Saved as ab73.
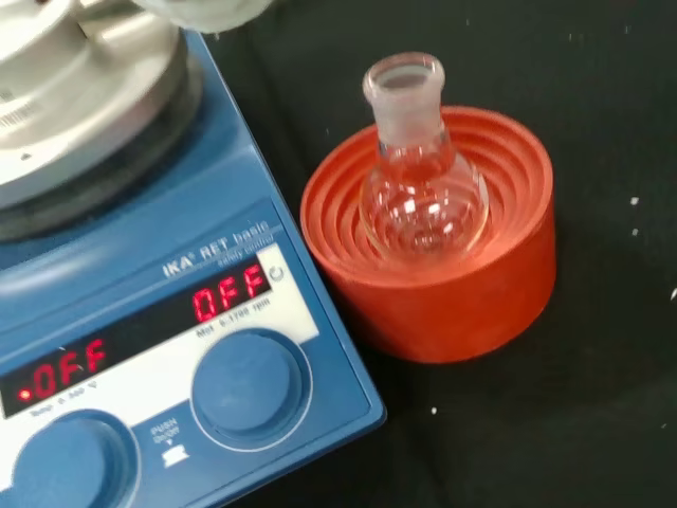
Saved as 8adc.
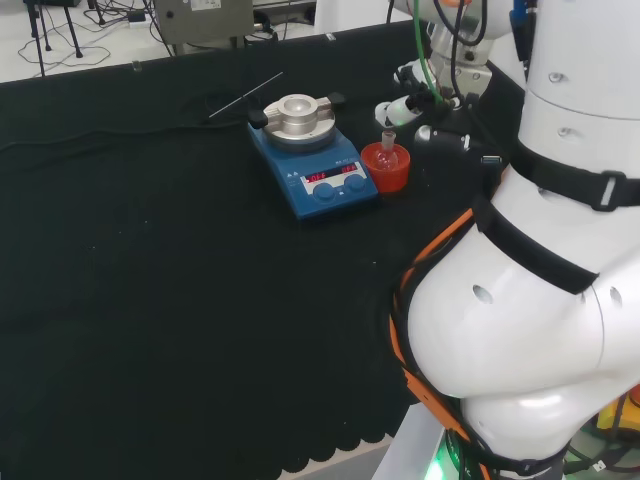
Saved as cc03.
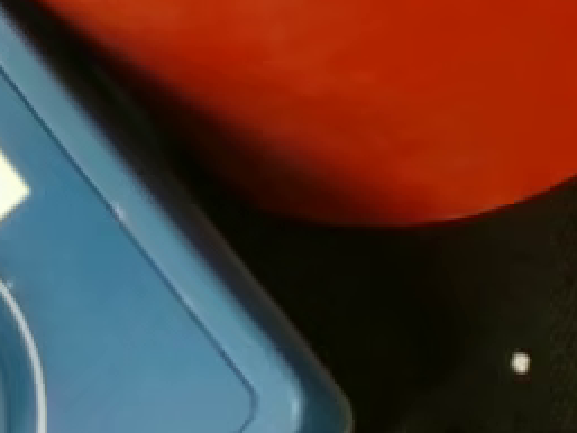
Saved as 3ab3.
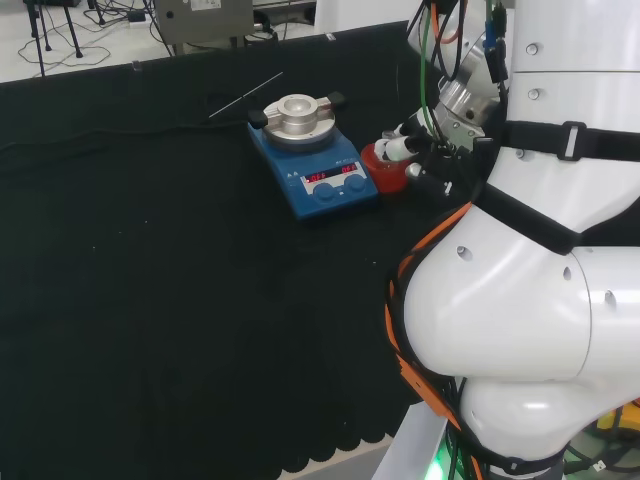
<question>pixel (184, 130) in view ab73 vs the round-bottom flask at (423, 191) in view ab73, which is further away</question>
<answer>pixel (184, 130) in view ab73</answer>
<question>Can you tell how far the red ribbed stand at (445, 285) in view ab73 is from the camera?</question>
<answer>roughly 21.1 cm</answer>
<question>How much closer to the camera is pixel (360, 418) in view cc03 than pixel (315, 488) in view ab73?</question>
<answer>8.0 cm</answer>
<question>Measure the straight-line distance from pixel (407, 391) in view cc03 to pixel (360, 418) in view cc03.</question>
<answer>roughly 0.6 cm</answer>
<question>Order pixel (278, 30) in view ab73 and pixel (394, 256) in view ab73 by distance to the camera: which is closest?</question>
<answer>pixel (394, 256) in view ab73</answer>
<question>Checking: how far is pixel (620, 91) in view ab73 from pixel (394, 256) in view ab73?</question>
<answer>roughly 16.1 cm</answer>
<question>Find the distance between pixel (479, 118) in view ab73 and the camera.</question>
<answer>roughly 25.9 cm</answer>
